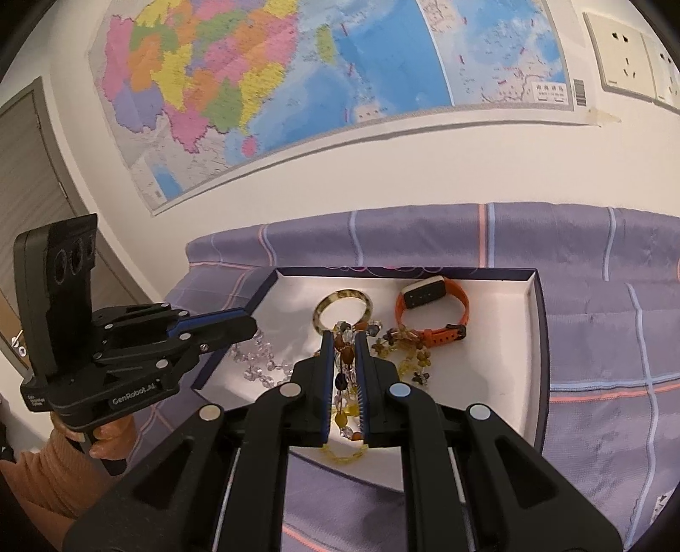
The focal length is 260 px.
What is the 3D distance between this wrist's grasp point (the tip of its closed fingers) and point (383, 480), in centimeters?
10.9

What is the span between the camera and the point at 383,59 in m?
0.195

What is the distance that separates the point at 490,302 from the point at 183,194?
603mm

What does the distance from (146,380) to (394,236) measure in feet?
0.962

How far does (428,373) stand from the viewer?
0.615 feet

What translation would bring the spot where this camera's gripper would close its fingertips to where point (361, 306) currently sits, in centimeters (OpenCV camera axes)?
(1.8, -0.3, 13.9)

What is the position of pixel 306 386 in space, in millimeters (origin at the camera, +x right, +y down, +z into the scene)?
(-13, 40, 86)

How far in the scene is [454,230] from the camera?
27.6 cm

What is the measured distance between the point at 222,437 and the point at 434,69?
0.995ft

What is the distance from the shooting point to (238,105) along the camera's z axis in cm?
28.9

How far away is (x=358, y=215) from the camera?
13.32 inches

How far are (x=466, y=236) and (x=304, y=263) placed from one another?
248mm

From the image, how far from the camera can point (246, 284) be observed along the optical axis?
0.380 m

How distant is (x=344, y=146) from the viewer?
0.950 feet

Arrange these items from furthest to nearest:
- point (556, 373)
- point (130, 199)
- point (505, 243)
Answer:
1. point (130, 199)
2. point (505, 243)
3. point (556, 373)

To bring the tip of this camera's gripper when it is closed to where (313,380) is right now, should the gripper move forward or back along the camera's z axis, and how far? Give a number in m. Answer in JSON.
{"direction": "back", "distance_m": 0.042}

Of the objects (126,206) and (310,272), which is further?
(126,206)

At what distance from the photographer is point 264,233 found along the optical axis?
424 mm

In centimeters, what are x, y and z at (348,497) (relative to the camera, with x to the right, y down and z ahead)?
(0.5, 15.8, 13.3)

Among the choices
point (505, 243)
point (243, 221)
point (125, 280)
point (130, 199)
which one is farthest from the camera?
point (125, 280)

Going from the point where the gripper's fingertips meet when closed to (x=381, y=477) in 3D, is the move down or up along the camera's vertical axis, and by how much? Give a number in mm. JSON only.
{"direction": "down", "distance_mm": 104}

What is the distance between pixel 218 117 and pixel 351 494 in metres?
0.477

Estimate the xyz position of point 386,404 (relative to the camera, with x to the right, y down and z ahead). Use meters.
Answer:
(0.015, 0.043, 0.076)

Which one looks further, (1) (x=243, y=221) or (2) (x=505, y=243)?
(1) (x=243, y=221)

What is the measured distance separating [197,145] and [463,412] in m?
0.503

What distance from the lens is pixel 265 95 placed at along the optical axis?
268 millimetres

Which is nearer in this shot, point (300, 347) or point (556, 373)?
point (556, 373)
